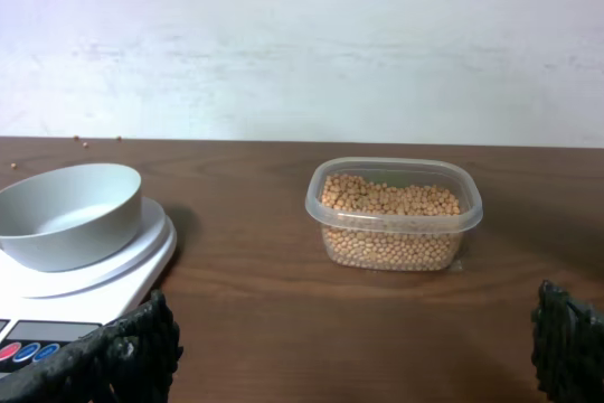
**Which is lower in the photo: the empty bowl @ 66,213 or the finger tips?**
The finger tips

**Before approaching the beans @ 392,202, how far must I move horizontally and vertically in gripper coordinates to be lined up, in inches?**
Right 1.7 inches / down 3.2 inches

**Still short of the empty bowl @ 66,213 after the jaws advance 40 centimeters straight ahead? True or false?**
False

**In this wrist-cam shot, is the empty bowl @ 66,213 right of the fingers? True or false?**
False

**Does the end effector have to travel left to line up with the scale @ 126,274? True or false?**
True

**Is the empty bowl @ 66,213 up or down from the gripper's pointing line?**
Down

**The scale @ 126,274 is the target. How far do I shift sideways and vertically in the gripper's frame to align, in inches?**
Left 7.5 inches / down 4.6 inches

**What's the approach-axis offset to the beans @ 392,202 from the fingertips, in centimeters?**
About 25.4 centimeters

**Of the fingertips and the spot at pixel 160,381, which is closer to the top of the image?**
The fingertips

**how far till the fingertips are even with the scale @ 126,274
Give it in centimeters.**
About 18.3 centimeters

